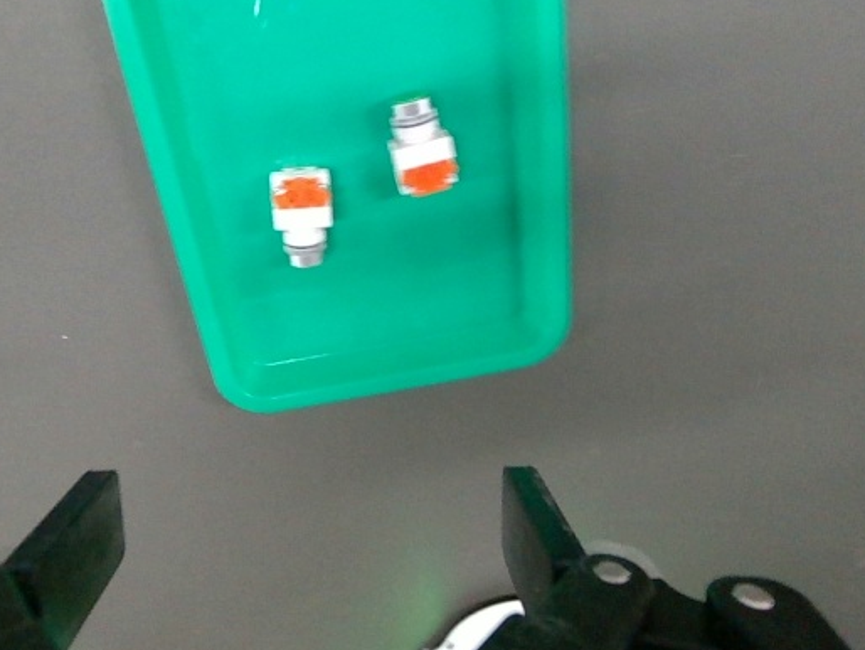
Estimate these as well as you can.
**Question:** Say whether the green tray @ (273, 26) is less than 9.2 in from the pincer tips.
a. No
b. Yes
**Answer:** a. No

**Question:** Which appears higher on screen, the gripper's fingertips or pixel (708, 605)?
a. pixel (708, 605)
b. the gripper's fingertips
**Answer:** b. the gripper's fingertips

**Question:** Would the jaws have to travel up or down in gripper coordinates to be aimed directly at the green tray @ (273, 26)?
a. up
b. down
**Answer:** a. up

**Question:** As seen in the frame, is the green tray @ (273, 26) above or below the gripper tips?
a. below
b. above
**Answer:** b. above

